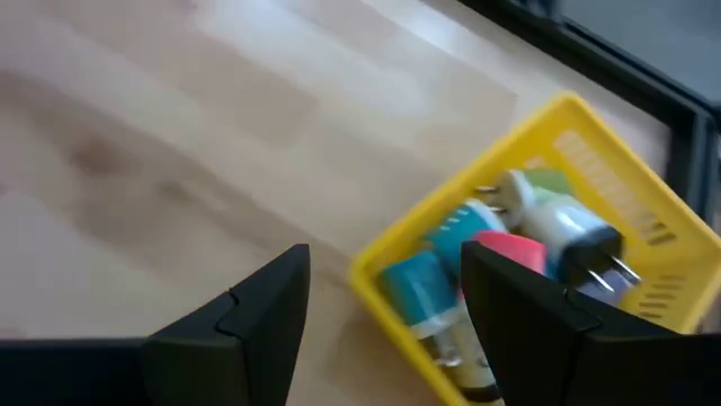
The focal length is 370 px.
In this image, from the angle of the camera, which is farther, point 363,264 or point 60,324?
point 60,324

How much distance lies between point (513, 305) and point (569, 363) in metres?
0.017

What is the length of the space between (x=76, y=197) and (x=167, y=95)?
71 mm

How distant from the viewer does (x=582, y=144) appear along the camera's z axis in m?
0.194

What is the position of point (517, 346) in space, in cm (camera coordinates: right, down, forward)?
(3.3, 3.1, 7.6)

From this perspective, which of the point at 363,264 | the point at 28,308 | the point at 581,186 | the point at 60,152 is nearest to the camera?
the point at 363,264

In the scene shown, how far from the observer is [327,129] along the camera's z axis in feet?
0.712

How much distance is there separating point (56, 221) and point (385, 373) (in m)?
0.173

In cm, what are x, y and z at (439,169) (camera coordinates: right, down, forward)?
(5.0, -1.8, 22.2)

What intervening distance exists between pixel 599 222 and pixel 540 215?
25 mm

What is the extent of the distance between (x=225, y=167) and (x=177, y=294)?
0.068 meters

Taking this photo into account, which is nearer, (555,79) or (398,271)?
(398,271)

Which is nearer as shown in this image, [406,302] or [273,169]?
[406,302]

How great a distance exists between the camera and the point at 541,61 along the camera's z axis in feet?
0.895

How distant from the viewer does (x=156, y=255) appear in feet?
0.574

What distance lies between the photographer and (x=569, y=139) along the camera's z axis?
0.643 ft

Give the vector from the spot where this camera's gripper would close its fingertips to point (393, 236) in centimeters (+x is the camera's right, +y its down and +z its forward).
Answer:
(0.3, -0.4, 3.2)

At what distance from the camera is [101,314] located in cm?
16.2

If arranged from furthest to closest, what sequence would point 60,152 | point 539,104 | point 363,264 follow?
point 539,104 → point 60,152 → point 363,264

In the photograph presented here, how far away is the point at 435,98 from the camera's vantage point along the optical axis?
0.241 metres

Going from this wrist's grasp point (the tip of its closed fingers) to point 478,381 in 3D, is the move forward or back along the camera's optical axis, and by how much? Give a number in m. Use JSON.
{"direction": "forward", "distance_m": 0.040}

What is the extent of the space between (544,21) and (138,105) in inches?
10.58

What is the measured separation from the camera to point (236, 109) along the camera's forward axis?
0.209m

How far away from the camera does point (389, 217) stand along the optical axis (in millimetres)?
205

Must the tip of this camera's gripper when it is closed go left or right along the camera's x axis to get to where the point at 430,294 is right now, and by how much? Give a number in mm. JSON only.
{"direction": "right", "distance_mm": 21}

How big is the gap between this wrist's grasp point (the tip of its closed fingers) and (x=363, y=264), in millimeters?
27

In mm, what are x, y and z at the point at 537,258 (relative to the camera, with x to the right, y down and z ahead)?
(74, 24, 150)
